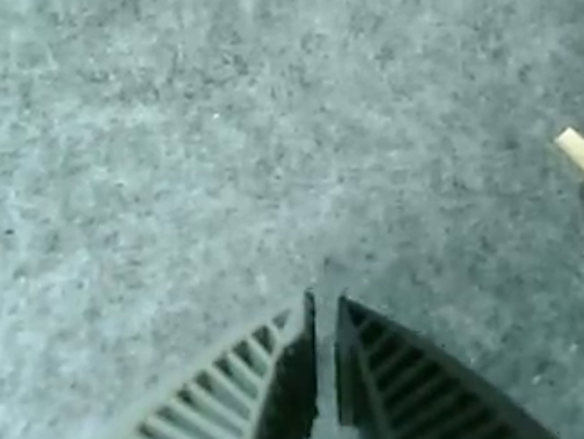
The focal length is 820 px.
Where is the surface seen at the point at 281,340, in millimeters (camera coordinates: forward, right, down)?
(111, -1, 16)

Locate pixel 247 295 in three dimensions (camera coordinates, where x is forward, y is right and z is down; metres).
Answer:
(0.132, -0.007, 0.012)

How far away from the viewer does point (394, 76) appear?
0.133 metres

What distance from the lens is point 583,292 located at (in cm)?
12.9

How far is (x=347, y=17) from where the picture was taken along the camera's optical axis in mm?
134

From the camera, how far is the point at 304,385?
0.116m

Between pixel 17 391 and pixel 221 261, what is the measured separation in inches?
1.44

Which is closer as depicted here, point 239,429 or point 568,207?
point 239,429

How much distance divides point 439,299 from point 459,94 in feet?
0.110

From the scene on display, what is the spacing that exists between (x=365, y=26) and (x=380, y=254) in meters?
0.038

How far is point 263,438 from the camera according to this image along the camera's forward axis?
0.095 metres

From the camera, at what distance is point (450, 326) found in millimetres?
130

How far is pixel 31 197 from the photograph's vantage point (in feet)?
0.442

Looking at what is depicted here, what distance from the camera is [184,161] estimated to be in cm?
13.4

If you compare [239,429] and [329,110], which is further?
[329,110]

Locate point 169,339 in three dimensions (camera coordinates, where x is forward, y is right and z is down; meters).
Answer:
(0.132, -0.019, 0.019)

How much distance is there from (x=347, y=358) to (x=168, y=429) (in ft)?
0.088

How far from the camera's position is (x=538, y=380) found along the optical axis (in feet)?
0.423

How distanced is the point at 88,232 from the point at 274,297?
3.1 centimetres

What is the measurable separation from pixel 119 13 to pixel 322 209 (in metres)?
0.046

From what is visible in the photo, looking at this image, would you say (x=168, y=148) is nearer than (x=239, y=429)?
No
